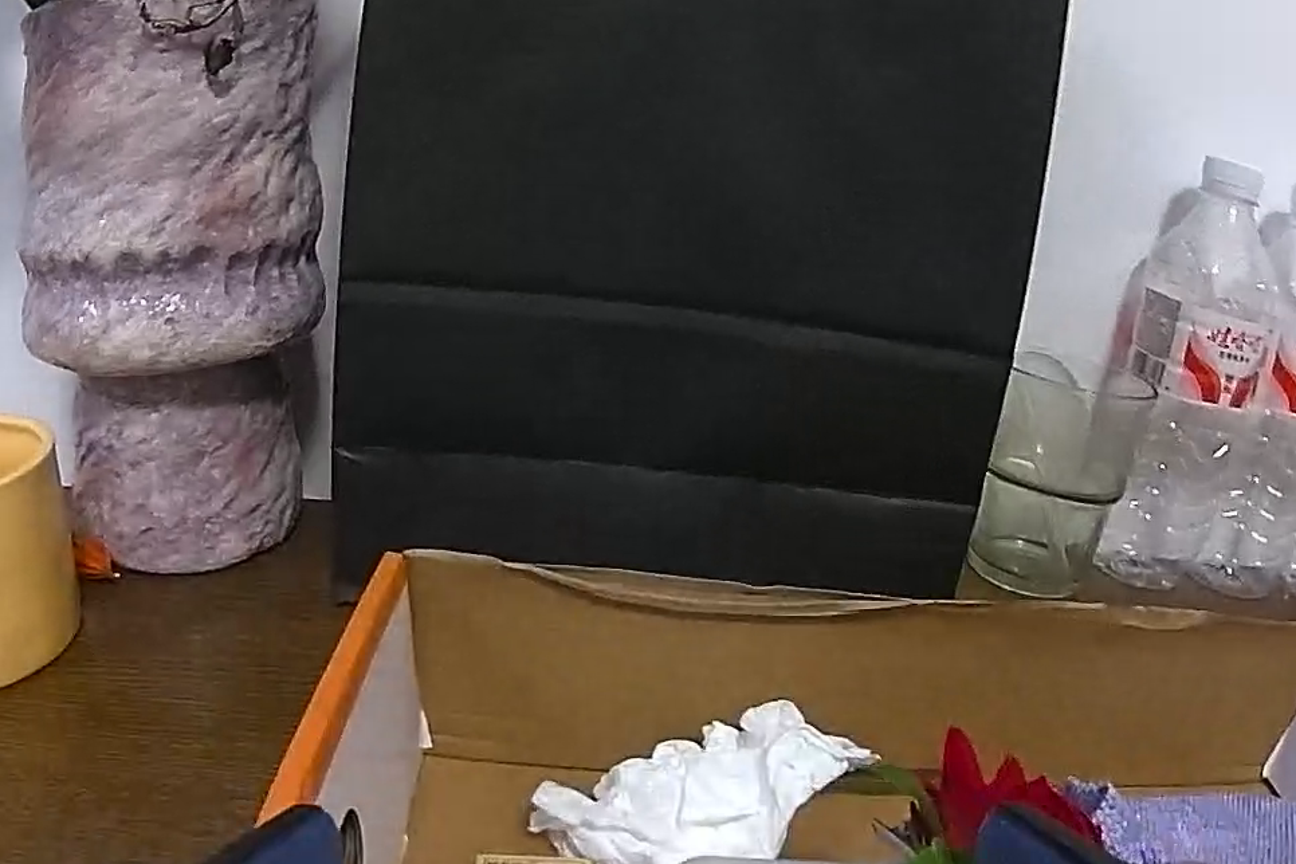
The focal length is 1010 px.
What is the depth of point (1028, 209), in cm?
32.6
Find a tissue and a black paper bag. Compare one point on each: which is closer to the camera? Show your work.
Tissue: pixel (721, 796), depth ≈ 25.7 cm
Black paper bag: pixel (706, 112), depth ≈ 32.0 cm
Compare the depths: 25.7 < 32.0
Closer to the camera: tissue
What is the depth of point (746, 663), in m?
0.291
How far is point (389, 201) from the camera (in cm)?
32.7
